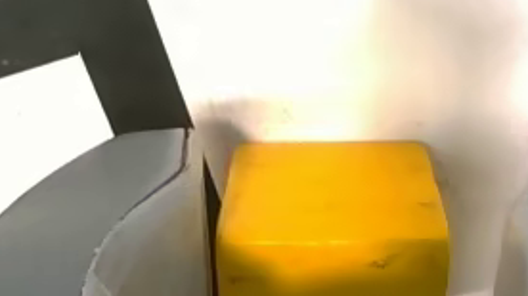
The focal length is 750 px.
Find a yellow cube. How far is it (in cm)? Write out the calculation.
Position in the image: (330, 228)
Edges: (219, 277), (446, 277)
Apparent span = 446 - 219 = 227 px
Actual span ≈ 3.7 cm
Depth = focal length * actual span / apparent span = 750 * 3.7 / 227 = 12.2 cm
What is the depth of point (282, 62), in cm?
15.3
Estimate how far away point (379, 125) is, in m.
0.157
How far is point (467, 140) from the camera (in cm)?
15.6
